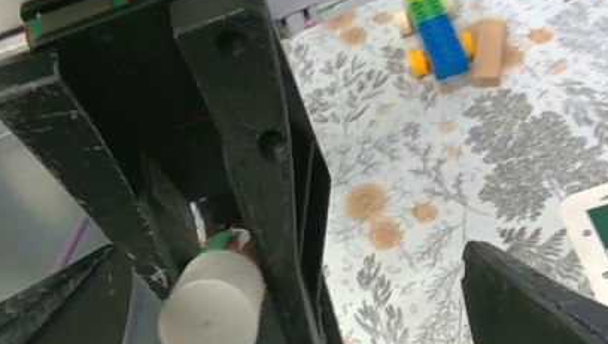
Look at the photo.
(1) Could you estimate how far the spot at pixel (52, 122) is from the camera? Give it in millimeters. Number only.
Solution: 164
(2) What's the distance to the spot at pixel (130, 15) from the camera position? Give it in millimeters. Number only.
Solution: 160
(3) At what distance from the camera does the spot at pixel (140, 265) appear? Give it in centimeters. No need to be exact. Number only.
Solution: 19
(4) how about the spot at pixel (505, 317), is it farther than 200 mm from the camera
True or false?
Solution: false
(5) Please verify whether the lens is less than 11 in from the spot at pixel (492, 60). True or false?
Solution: false
